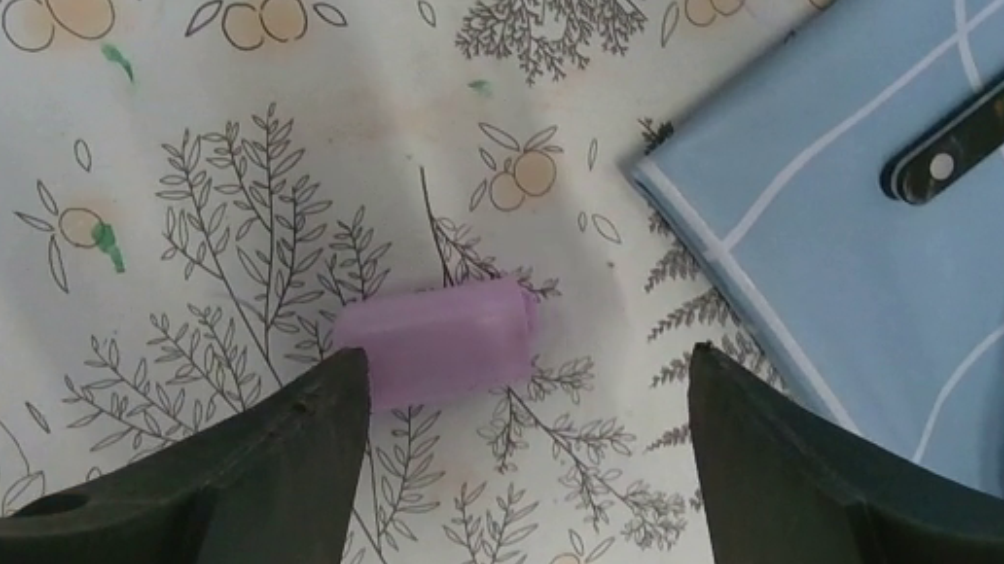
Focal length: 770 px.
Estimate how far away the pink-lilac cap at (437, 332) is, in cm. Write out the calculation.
Real size ≈ 2.4 cm
Opposite edges: (430, 291), (449, 402)
Size in the image = √((449 - 430)² + (402 - 291)²) = 113 px
Depth = focal length · real size / size in the image = 770 · 2.4 / 113 = 16.4 cm
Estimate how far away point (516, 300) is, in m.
0.162
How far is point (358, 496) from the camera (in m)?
0.181
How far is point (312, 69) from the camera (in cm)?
15.5
